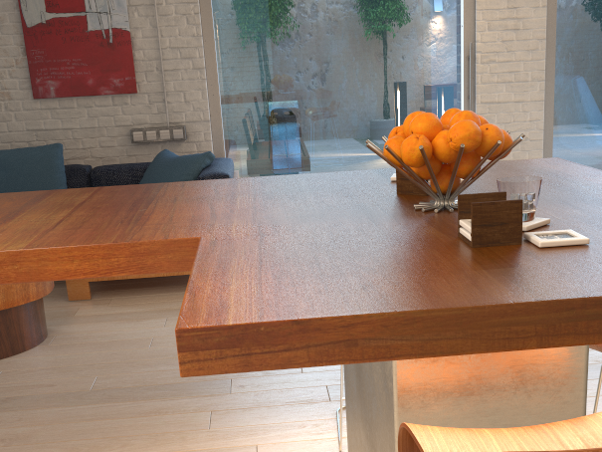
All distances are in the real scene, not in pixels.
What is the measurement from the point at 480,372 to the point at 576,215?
47 cm

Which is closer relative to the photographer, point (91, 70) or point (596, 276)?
point (596, 276)

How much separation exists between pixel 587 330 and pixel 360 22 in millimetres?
5746

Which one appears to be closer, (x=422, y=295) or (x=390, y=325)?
(x=390, y=325)

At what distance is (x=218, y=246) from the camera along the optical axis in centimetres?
176

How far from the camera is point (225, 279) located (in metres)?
1.47

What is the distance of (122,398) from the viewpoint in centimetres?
350

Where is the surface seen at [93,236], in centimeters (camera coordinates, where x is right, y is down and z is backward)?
(-46, 3, -195)

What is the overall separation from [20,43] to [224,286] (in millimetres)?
5611

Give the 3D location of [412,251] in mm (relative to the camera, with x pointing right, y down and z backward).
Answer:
(205, 47, -1601)

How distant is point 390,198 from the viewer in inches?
88.2

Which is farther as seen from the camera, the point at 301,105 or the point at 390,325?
the point at 301,105

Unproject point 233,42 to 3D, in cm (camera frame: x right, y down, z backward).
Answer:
(-49, -133, -671)

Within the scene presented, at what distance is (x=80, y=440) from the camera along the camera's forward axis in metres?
3.11

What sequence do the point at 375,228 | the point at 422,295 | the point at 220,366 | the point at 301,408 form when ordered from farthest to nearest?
the point at 301,408 > the point at 375,228 > the point at 422,295 > the point at 220,366

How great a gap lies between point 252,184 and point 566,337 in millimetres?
1557

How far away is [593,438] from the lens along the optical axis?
134 cm

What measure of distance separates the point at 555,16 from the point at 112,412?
4873mm

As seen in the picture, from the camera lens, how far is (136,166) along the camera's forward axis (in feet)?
20.7

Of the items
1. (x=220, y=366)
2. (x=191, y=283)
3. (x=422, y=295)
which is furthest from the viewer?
(x=191, y=283)

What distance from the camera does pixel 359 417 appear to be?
7.37 feet

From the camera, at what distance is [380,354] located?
48.1 inches

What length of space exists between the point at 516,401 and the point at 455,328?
465 millimetres
